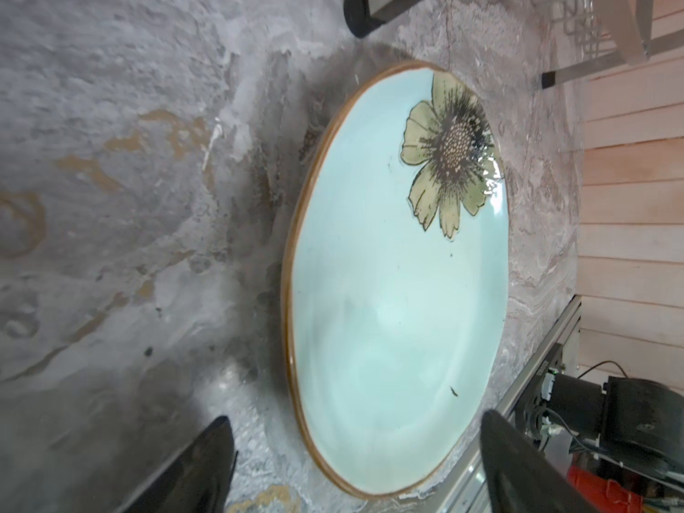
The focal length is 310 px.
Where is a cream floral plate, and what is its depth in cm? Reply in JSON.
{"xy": [397, 258], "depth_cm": 15.4}
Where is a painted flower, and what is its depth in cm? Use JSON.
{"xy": [449, 137], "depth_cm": 16.5}
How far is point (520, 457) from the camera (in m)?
0.073
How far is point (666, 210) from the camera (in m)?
0.537
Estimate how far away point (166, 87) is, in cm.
8.6
